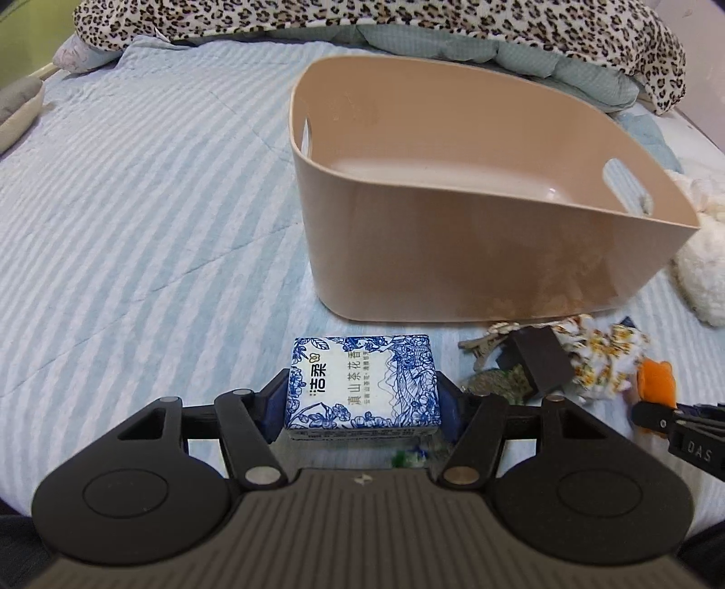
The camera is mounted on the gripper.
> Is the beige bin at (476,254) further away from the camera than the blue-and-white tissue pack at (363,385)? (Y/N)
Y
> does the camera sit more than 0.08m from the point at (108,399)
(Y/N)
Y
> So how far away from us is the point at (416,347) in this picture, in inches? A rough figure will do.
Approximately 5in
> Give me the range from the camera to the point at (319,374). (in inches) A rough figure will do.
Approximately 5in
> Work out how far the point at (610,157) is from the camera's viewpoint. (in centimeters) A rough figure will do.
Approximately 25cm
